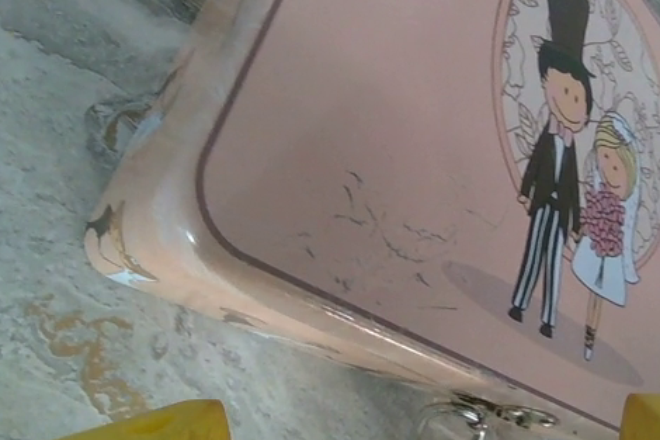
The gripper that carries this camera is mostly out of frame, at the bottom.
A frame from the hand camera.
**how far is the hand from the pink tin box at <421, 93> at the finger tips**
Roughly 8.1 cm.

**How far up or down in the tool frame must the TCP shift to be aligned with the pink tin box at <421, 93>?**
4.1 cm up.

